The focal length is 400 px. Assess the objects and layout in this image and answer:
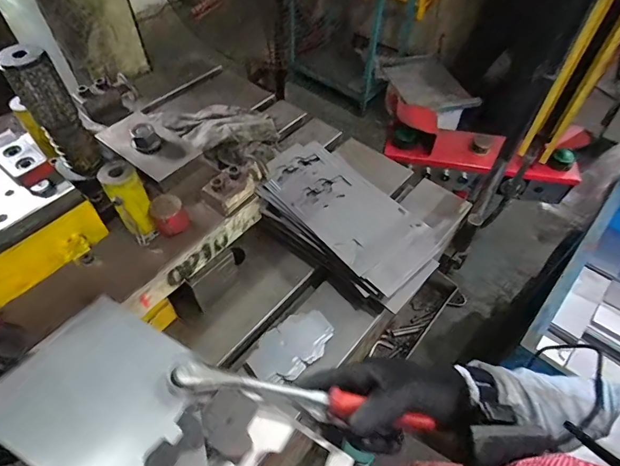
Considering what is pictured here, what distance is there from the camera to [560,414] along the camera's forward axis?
13.83 inches

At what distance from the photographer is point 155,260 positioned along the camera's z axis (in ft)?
1.65

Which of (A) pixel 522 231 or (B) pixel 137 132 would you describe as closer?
(B) pixel 137 132

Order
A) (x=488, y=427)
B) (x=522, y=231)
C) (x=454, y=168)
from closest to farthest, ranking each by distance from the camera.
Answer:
1. (x=488, y=427)
2. (x=454, y=168)
3. (x=522, y=231)

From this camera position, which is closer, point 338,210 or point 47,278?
point 47,278

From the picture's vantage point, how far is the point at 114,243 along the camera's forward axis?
517mm

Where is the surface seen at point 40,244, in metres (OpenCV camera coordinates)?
(-0.307, 0.014, 0.465)

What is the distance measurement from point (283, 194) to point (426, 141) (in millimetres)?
670

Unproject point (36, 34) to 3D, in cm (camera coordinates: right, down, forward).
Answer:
(-57.6, -41.9, 86.8)

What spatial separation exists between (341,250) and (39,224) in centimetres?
37.8

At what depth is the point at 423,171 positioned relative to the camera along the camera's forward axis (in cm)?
123.4

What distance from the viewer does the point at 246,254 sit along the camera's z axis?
65.9 cm

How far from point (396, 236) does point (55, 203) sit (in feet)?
1.48

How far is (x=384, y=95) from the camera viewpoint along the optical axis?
8.446 ft

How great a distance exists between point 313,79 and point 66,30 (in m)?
2.06

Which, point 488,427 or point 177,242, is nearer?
point 488,427

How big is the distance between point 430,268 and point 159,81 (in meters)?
0.78

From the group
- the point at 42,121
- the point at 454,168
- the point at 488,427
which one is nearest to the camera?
the point at 488,427

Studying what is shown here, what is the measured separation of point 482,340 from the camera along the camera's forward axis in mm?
1672

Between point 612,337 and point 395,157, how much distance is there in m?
0.89

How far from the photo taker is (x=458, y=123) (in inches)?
95.69

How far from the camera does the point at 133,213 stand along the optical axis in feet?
1.62

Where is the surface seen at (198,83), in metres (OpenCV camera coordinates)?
(-0.272, -0.367, 0.994)
